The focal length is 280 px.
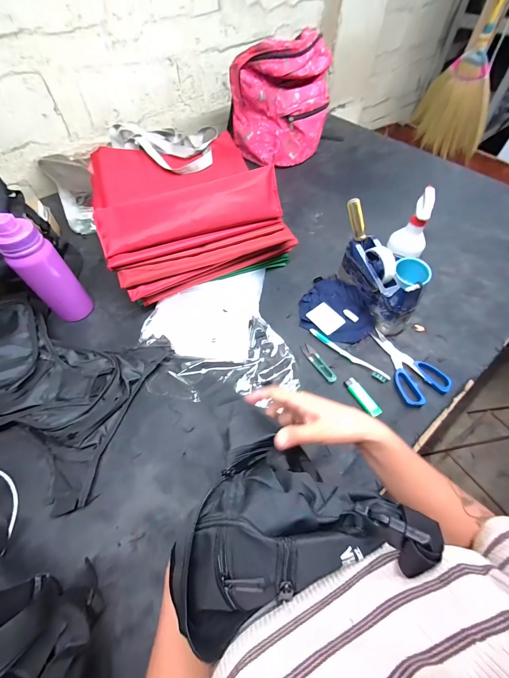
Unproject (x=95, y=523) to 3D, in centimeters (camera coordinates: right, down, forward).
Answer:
(-23.7, 27.6, 41.3)

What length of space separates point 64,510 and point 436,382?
26.30 inches

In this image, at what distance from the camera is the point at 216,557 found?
229 millimetres

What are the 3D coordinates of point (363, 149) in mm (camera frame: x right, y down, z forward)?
(416, -721, 1052)

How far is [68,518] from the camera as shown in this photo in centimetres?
41.6

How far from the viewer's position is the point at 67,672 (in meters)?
0.258

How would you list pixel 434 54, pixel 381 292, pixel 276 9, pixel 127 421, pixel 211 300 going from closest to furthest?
pixel 127 421, pixel 381 292, pixel 211 300, pixel 276 9, pixel 434 54

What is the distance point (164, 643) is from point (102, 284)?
0.665m

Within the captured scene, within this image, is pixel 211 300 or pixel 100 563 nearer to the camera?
pixel 100 563

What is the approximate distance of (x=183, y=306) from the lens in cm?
62.6

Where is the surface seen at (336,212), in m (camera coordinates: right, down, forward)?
(0.247, -0.379, 0.830)

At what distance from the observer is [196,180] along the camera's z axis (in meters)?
0.755

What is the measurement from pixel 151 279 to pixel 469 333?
0.681 meters

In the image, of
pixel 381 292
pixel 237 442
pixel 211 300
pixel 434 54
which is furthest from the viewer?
pixel 434 54

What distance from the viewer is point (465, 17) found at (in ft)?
4.679

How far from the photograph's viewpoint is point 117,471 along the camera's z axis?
44.9 cm

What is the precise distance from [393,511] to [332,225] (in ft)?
2.478

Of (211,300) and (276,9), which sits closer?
(211,300)

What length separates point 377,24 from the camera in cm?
120.8

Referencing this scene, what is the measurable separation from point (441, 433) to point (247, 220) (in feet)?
4.334

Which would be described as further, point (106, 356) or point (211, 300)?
point (211, 300)

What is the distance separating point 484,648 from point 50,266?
2.368 feet

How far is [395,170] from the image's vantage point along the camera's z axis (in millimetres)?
950
